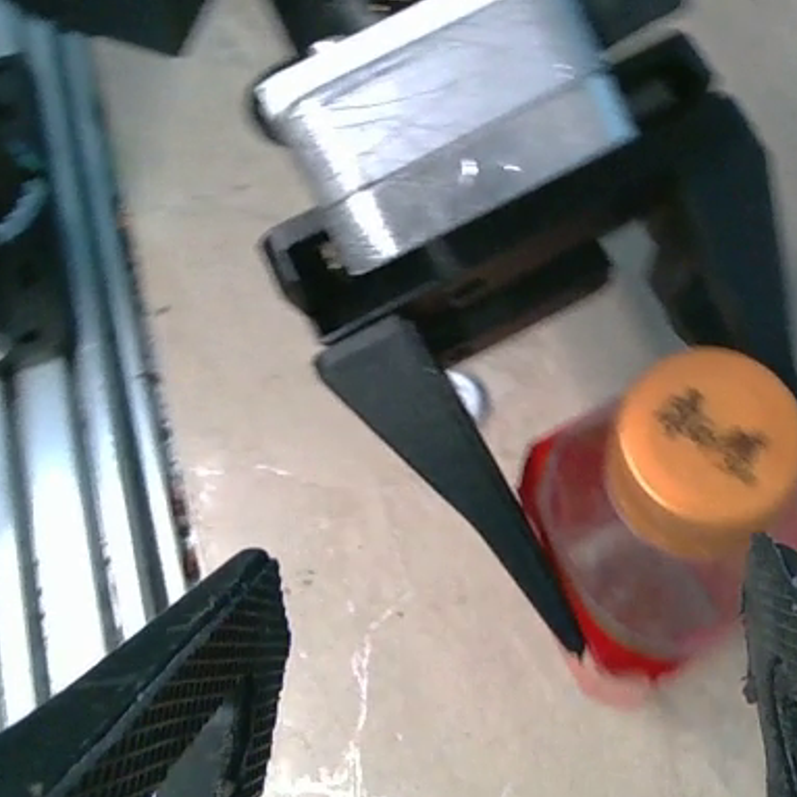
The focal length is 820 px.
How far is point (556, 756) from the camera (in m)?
0.31
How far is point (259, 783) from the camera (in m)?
0.09
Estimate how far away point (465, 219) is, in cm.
10.3
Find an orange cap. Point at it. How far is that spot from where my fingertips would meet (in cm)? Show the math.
Where the fingertips would meet: pixel (512, 589), depth ≈ 9.6 cm
Orange cap: pixel (710, 452), depth ≈ 12.5 cm
Ahead = object depth − fingertip depth = 12.5 − 9.6 = 2.9 cm
Right of the fingertips ≈ 3.1 cm
Down from the fingertips ≈ -1.1 cm
Total distance = √(ahead² + right² + down²) = √(2.9² + 3.1² + (-1.1)²) = 4.4 cm
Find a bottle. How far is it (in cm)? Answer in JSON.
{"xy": [650, 494], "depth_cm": 12.2}
